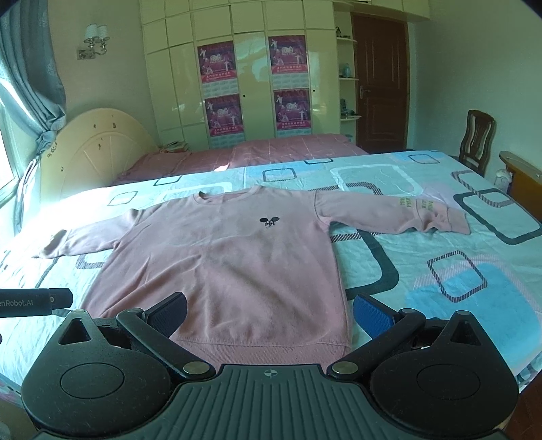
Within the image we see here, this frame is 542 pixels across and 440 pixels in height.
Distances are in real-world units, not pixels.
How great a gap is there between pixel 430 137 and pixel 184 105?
311.3 cm

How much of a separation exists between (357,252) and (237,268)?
228 mm

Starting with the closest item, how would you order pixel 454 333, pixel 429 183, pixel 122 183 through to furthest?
pixel 454 333 → pixel 429 183 → pixel 122 183

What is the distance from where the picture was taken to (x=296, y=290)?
0.393 metres

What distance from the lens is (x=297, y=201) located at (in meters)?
0.642

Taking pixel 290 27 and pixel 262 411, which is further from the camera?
pixel 290 27

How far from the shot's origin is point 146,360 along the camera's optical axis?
55 mm

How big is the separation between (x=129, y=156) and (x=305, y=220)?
2.004 metres

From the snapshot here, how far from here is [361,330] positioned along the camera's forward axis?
319 millimetres

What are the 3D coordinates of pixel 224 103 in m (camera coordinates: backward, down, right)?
(-2.470, -1.423, -0.491)

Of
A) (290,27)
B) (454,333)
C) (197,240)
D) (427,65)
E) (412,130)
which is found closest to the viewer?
(454,333)

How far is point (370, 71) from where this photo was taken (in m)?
2.652

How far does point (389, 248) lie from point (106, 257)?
0.635m

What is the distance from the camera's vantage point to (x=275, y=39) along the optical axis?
2.073m

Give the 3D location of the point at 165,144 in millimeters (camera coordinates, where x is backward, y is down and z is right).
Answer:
(-2676, -1065, -1226)

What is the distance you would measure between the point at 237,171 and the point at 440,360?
0.876 meters

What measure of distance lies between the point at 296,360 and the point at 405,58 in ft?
12.747

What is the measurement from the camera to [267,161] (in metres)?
1.635

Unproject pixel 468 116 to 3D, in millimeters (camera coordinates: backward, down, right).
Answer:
(-1777, -1214, 2051)

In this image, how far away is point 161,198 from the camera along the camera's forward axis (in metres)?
0.768

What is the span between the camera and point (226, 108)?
2.507m

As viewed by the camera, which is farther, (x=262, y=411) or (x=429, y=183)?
(x=429, y=183)

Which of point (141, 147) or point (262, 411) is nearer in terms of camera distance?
point (262, 411)
